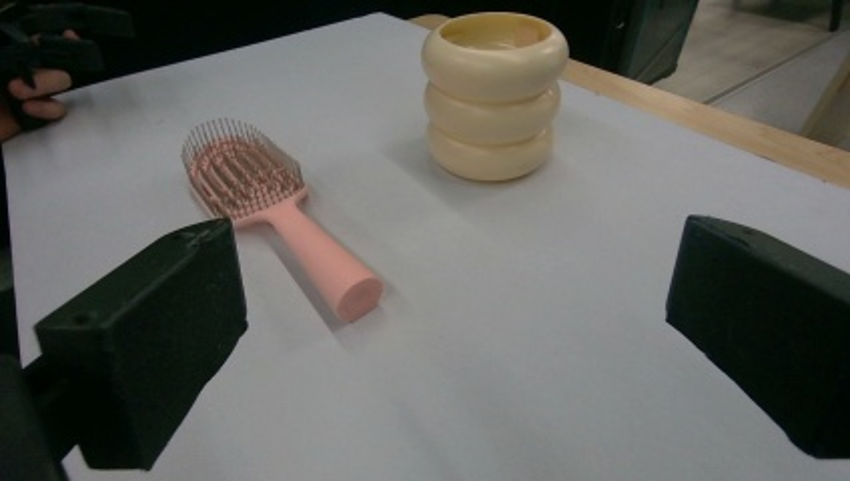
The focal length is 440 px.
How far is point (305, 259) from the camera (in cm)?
25.6
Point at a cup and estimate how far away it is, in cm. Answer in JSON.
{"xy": [492, 95], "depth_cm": 28.7}
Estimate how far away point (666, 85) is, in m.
2.047
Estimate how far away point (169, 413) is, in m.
0.067
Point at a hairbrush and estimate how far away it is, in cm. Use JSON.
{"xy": [275, 215], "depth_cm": 28.9}
